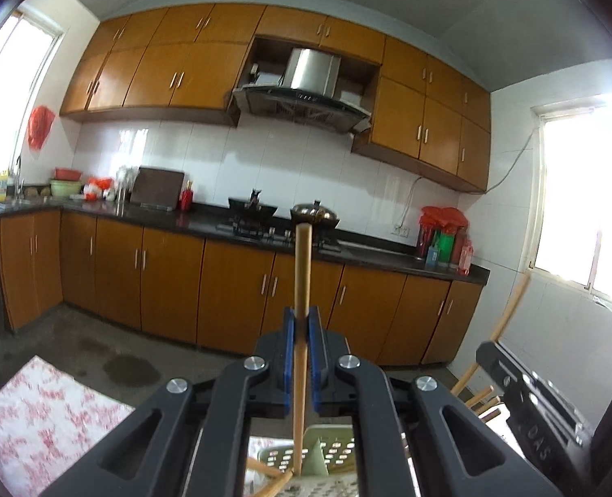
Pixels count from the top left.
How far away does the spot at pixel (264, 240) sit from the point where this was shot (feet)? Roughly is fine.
approximately 4 feet
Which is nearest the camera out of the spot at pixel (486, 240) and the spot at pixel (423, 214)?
the spot at pixel (486, 240)
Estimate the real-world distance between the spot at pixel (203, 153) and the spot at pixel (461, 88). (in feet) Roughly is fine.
approximately 7 feet
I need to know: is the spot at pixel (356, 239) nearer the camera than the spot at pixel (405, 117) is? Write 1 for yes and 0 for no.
0
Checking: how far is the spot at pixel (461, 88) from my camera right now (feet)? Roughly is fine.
approximately 5 feet
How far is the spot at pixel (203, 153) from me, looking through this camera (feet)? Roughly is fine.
approximately 5 feet
